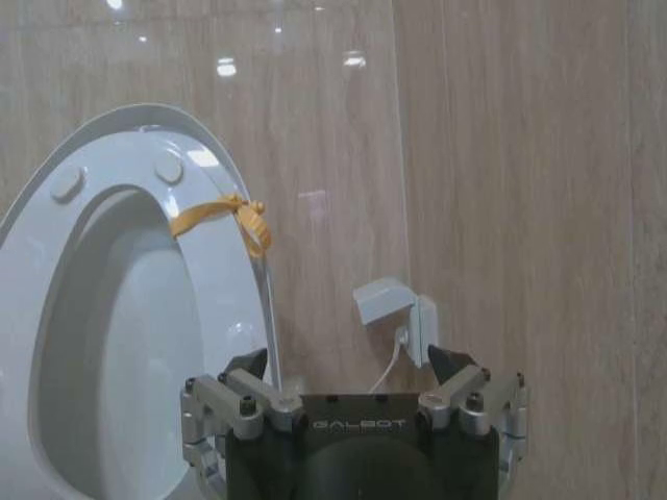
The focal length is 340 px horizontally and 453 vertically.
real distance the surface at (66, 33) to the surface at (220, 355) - 0.695 metres
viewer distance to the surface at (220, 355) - 0.381 metres
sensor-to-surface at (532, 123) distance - 0.387 metres
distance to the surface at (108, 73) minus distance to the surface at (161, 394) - 0.243 metres
